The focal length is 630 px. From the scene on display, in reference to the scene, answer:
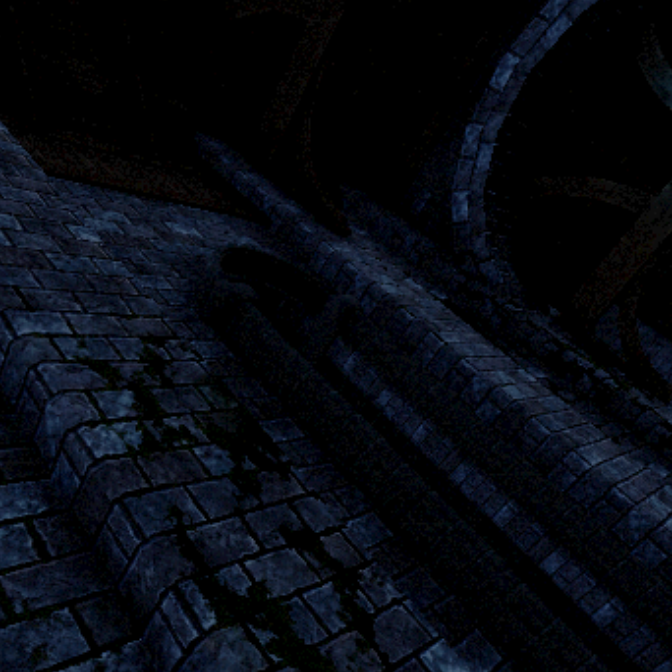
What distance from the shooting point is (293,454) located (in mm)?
3399

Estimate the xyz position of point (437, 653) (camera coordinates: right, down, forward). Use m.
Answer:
(0.36, 1.17, 2.26)

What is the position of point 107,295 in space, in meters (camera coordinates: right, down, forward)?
(-1.20, -0.20, 3.17)

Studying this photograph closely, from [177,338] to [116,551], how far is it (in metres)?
1.37

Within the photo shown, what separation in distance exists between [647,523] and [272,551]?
3.43 meters

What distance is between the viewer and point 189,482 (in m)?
2.30

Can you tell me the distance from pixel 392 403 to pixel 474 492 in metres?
0.87

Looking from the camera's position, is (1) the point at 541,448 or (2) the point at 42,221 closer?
(2) the point at 42,221

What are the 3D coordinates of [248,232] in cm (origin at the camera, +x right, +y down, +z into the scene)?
(-91, -100, 635)

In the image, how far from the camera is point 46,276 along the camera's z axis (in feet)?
9.88

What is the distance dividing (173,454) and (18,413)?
2.31 ft

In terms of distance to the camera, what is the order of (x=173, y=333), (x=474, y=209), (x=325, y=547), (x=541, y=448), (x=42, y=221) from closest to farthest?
(x=325, y=547) → (x=173, y=333) → (x=42, y=221) → (x=541, y=448) → (x=474, y=209)

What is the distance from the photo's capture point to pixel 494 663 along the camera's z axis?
9.33ft

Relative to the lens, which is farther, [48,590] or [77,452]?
[77,452]

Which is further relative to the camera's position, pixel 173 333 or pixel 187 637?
pixel 173 333

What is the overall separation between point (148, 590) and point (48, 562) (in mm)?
390

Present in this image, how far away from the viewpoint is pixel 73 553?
6.82ft

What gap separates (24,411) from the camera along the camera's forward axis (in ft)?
7.95

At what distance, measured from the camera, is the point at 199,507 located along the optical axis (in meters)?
2.21

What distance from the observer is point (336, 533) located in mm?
2536

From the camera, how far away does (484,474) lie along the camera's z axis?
14.3 ft

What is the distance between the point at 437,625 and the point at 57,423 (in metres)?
1.91

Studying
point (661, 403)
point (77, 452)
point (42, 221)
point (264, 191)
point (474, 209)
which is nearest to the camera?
point (77, 452)
